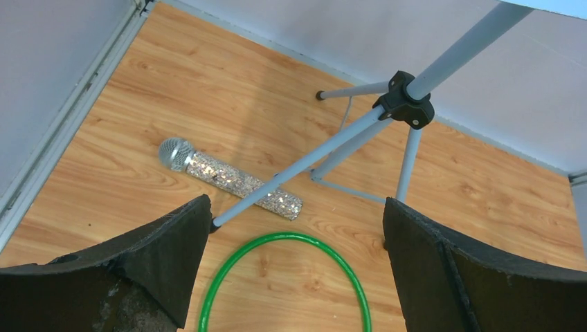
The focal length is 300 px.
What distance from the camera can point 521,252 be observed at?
2.168 ft

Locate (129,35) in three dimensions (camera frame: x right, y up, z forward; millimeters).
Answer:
(-304, 239, 531)

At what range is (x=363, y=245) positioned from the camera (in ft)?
1.744

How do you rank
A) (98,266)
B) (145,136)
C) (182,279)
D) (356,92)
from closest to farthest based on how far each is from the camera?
(98,266), (182,279), (356,92), (145,136)

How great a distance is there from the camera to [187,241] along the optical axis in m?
0.118

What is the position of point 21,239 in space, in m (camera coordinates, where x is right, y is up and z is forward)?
(-0.350, -0.089, 0.373)

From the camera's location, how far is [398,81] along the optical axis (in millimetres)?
298

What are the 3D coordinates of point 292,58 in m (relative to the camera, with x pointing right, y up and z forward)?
(-0.014, 0.234, 0.634)

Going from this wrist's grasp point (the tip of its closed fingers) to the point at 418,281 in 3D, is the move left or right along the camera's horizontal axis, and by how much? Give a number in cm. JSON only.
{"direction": "right", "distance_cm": 4.4}

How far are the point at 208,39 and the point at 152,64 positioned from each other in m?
0.120

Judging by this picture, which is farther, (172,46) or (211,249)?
(172,46)

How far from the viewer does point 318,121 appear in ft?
1.957

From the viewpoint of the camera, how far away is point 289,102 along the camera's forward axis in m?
0.589

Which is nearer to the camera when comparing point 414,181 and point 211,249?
point 211,249

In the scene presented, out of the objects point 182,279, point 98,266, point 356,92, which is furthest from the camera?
point 356,92

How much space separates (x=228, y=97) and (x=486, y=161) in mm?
626

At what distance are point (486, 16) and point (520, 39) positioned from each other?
432 millimetres

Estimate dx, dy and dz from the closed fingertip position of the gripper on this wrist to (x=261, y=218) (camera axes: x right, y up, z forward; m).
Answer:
(-0.060, -0.063, 0.338)

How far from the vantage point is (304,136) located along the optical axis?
57.1 cm

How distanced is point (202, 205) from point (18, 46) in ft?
1.278

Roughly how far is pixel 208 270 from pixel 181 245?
0.354 meters

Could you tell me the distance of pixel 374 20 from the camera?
55.5cm

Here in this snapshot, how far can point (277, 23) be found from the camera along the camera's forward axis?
1.958 ft

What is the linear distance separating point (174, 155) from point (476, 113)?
67.7 centimetres

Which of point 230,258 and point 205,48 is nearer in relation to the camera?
point 230,258

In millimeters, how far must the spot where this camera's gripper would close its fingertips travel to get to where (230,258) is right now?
327

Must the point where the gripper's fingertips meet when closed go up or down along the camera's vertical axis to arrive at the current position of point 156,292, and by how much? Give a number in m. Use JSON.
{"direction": "down", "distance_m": 0.021}
